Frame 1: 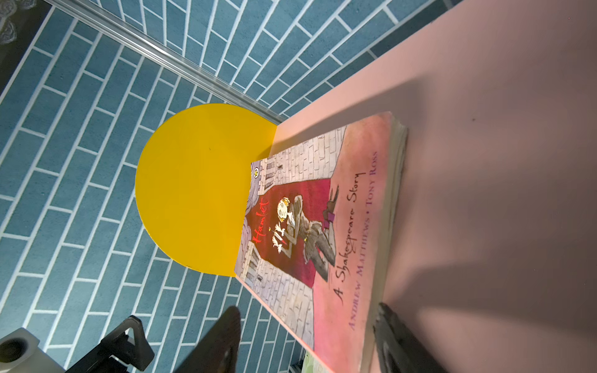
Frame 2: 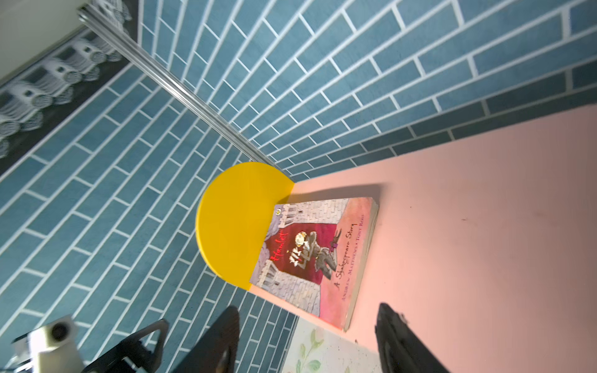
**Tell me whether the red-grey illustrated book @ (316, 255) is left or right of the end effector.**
Right

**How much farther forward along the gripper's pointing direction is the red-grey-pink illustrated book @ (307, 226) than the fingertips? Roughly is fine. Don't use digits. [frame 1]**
Three inches

